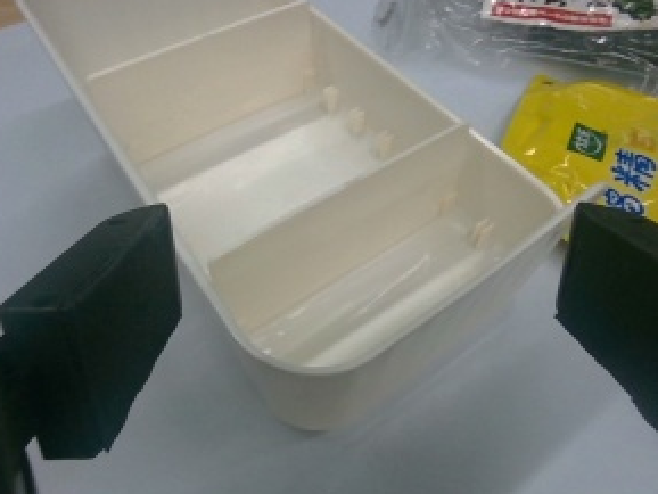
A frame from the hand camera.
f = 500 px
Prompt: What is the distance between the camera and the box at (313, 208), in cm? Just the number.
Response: 18.6

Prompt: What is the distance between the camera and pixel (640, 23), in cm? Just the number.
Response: 32.0

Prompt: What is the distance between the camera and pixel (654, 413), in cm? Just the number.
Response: 7.5

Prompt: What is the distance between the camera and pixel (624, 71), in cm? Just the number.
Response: 31.0

